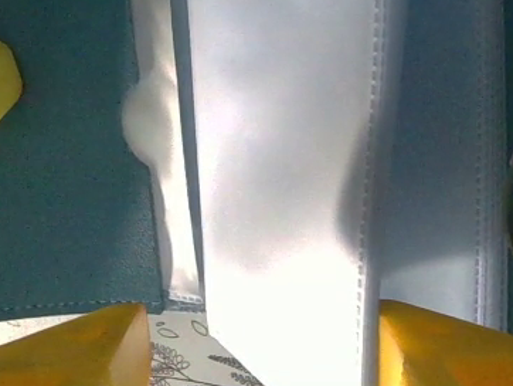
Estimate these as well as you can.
the card holder at (48,165) left-right offset:
54 mm to the left
